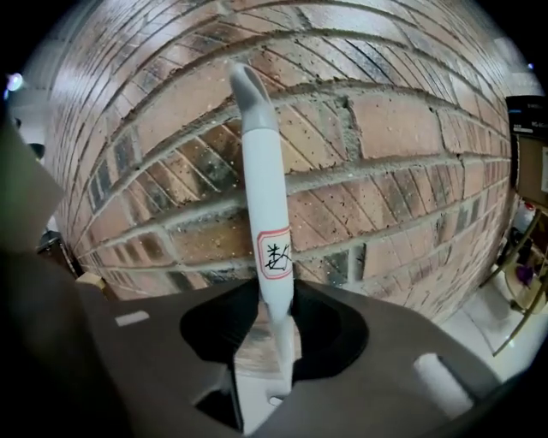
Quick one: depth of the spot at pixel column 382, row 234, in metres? I'd say 0.097 metres.
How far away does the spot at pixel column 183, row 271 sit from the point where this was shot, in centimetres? The depth is 13.0 centimetres.
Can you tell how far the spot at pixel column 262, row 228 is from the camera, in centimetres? The spot at pixel column 262, row 228 sits about 7.2 centimetres away.
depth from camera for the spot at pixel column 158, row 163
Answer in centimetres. 8.7 centimetres or so.
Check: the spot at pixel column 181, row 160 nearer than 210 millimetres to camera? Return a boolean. True
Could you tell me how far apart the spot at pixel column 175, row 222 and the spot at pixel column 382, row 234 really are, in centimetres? Close to 19.2 centimetres.
